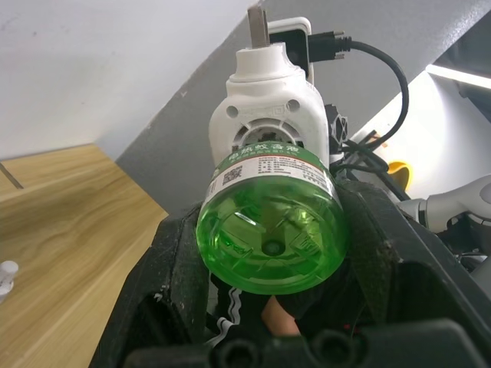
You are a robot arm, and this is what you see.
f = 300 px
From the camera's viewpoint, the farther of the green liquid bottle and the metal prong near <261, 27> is the metal prong.
